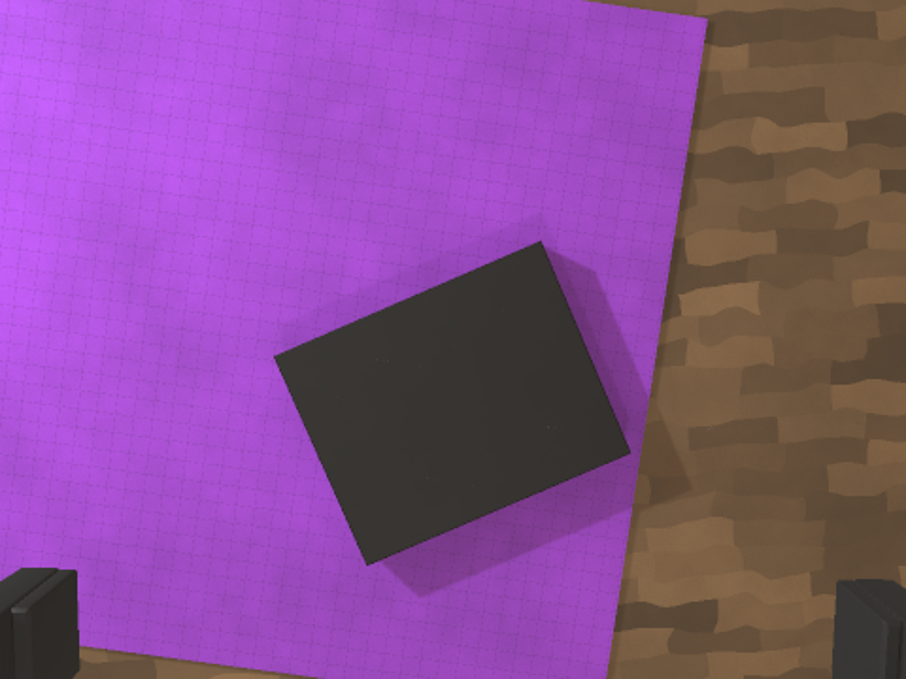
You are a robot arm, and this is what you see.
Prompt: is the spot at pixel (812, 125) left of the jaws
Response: No.

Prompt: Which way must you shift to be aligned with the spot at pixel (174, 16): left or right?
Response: Left.

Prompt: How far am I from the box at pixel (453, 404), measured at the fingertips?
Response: 26.0 centimetres.

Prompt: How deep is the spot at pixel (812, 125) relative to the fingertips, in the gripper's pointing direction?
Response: 29.0 centimetres.

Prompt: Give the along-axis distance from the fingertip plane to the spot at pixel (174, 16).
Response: 28.6 centimetres.

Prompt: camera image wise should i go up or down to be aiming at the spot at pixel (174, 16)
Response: Up.

